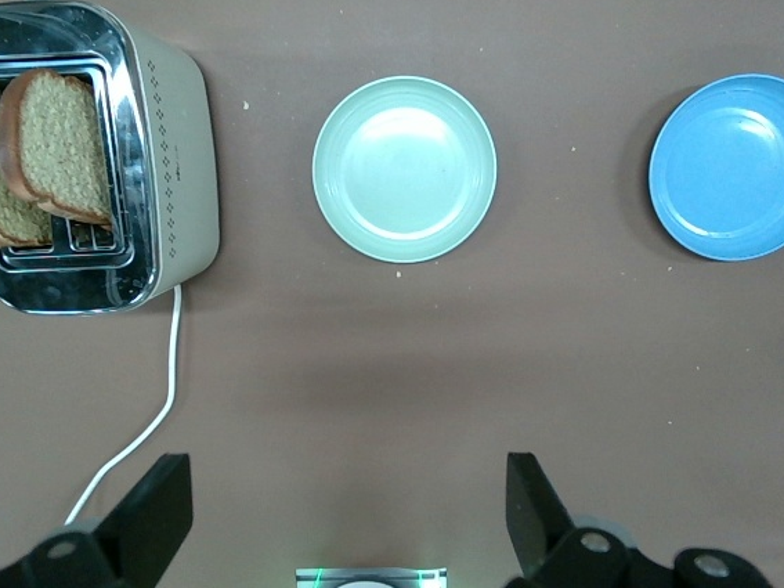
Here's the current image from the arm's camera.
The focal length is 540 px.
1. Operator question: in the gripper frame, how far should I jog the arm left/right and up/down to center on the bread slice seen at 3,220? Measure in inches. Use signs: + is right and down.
-11.2, -2.8
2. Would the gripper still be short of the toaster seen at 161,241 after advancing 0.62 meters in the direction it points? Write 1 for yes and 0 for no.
0
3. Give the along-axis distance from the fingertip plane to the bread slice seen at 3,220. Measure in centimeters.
25.2
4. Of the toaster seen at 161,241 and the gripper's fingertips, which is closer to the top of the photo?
the toaster seen at 161,241
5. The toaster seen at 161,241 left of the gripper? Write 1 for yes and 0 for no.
1
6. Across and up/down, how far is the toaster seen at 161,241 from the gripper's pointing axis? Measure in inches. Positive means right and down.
-7.0, -2.1
